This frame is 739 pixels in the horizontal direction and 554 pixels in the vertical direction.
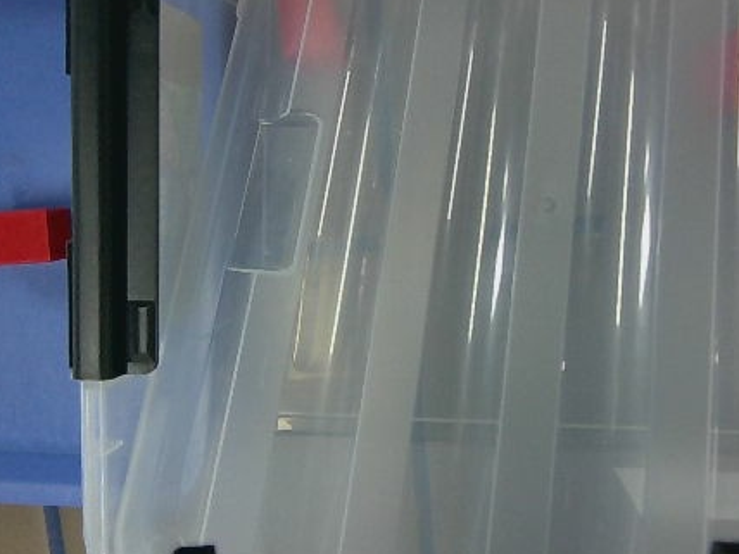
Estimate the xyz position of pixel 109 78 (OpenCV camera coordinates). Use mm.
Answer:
(-84, -64, 260)

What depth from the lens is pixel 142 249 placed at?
0.888ft

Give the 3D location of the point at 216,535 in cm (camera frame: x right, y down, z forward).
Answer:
(-5.9, 10.0, 31.5)

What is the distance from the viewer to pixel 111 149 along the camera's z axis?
26.1 cm

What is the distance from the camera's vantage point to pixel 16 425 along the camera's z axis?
20.51 inches

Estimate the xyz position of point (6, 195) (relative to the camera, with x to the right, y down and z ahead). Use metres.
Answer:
(-0.224, -0.050, 0.503)

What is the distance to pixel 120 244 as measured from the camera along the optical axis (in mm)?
265

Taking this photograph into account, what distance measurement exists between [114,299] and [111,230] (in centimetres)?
2.2

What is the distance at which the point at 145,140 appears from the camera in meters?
0.272

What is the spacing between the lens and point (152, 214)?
10.77 inches

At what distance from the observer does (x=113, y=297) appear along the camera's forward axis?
263 mm

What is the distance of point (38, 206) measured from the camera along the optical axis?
1.648 ft

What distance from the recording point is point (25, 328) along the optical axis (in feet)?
1.682
